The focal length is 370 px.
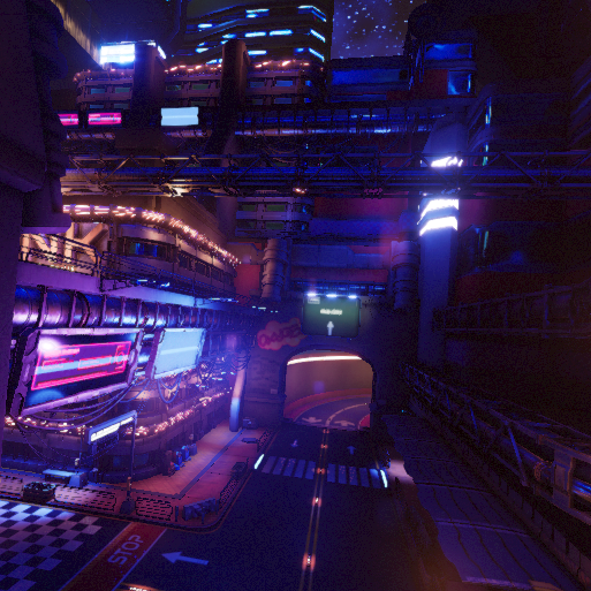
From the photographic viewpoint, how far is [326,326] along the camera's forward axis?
4921cm

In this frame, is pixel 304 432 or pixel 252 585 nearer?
pixel 252 585

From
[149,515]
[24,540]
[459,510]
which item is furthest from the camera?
[149,515]

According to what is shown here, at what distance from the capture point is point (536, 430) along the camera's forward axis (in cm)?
1705

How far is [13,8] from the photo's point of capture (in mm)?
10413

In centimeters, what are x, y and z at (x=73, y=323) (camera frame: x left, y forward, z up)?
(926, 1484, -116)

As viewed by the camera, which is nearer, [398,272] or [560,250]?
[560,250]

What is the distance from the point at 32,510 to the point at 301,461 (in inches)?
940

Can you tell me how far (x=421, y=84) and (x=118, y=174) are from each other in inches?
1919

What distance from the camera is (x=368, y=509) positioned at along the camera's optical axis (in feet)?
95.8

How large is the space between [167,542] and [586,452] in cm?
2312

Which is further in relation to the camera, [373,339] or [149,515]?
[373,339]

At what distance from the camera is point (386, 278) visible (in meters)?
51.5

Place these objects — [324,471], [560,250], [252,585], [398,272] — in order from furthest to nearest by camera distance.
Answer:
[398,272]
[560,250]
[324,471]
[252,585]

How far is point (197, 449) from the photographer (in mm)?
38674

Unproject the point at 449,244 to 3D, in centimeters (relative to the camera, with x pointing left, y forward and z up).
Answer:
(-1857, 4604, 603)

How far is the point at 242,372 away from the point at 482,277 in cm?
3063

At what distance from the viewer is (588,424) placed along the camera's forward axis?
28.8 m

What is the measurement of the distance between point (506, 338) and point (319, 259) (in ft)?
80.6

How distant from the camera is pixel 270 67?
6414 cm

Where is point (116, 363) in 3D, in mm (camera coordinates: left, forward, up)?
(8614, 17171, -3284)

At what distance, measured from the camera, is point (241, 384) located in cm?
4810

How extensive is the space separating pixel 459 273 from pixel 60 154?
4258 centimetres
